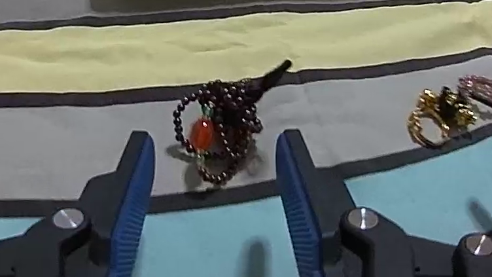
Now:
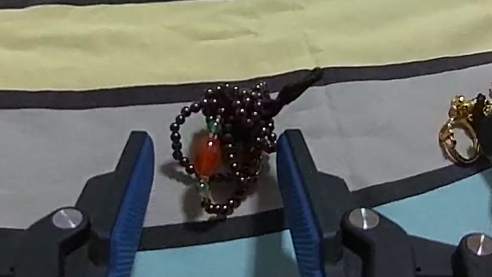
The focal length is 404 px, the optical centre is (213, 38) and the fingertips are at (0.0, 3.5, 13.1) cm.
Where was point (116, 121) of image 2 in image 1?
[128, 114]
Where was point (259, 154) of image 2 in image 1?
[246, 135]
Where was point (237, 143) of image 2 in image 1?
[227, 127]
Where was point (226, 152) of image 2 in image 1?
[218, 133]
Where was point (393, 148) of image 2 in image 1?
[366, 133]
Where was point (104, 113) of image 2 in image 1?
[119, 108]
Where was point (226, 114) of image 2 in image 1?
[217, 101]
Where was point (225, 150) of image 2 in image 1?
[217, 131]
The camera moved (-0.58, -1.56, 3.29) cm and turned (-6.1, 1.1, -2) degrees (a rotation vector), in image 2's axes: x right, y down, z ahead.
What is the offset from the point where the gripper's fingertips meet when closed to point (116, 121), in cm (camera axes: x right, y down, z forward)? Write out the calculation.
In image 1: (128, 114)
Lens distortion: small
With the camera's turn undone = (128, 114) rotated by (6.1, -1.1, 2) degrees = (119, 67)
Parallax in y = 67 - 121 = -54 px
Pixels from centre = 67 - 38 = 29 px
Depth = (focal length × move down - pixels from centre × move ahead) / parallax = (404 × (-1.56) - 29 × 3.29) / (-54) = (-630.24 - 95.41) / (-54) = -725.65 / (-54) = 13.4 cm
Right of the camera ≈ -3.3 cm
Down from the camera ≈ 2.9 cm
From the fingertips = (right, down, depth) - fingertips = (-3.3, 2.9, 13.4) - (0.0, 3.5, 13.1) = (-3.3, -0.6, 0.3) cm
Is that point where the fingertips would close? maybe
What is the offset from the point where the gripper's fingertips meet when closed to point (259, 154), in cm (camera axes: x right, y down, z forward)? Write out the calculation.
In image 1: (246, 135)
Lens distortion: small
With the camera's turn undone = (246, 135) rotated by (6.1, -1.1, 2) degrees = (235, 91)
Parallax in y = 91 - 154 = -63 px
Pixels from centre = 91 - 38 = 53 px
Depth = (focal length × move down - pixels from centre × move ahead) / parallax = (404 × (-1.56) - 53 × 3.29) / (-63) = (-630.24 - 174.37) / (-63) = -804.61 / (-63) = 12.8 cm
Right of the camera = (x - centre x) × depth / focal length = (259 - 213) × 12.8 / 404 = 1.5 cm
Down from the camera = (y - centre y) × depth / focal length = (154 - 38) × 12.8 / 404 = 3.7 cm
From the fingertips = (right, down, depth) - fingertips = (1.5, 3.7, 12.8) - (0.0, 3.5, 13.1) = (1.5, 0.2, -0.3) cm
Is that point where the fingertips would close? yes
